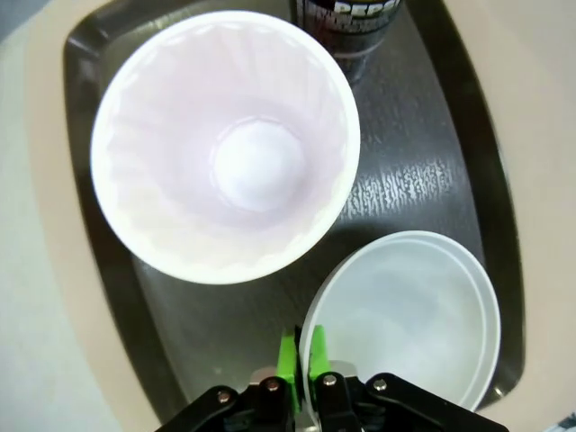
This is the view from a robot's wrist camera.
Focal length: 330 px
The camera depth at the point at <418, 95> is 20 centimeters.
Looking at the point at <435, 163> and the point at <175, 123>, the one further back is the point at <435, 163>.
The distance between the lens and the point at <532, 233> is 20 centimeters.
For the point at <188, 21> versus the point at <84, 292>, closer to the camera is the point at <188, 21>.
